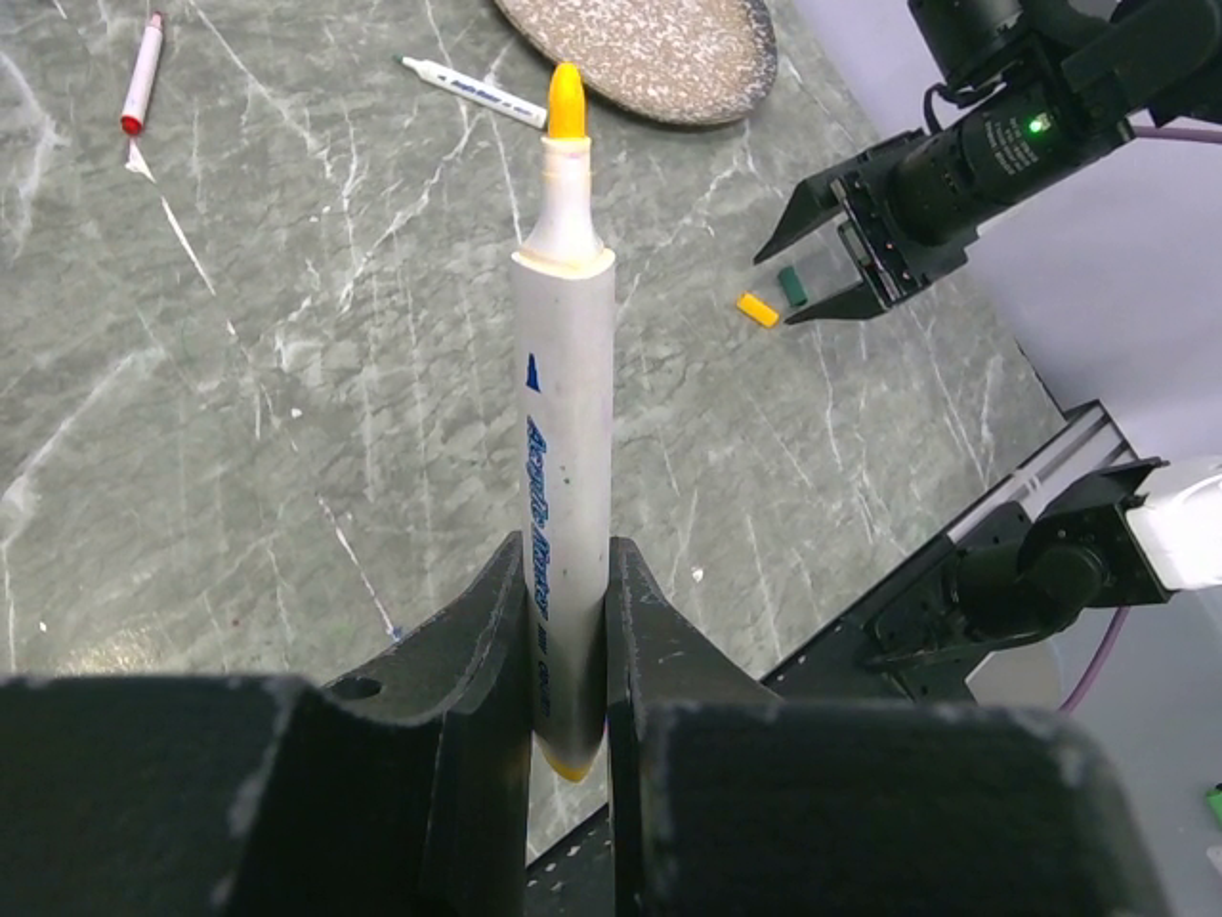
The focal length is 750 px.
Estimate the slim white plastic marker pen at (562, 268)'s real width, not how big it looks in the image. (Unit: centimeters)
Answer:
Best guess: 1.2 centimeters.
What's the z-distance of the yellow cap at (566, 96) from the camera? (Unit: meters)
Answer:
Estimated at 0.077 meters.
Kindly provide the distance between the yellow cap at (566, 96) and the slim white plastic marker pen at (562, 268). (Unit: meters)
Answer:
About 0.018 meters apart.
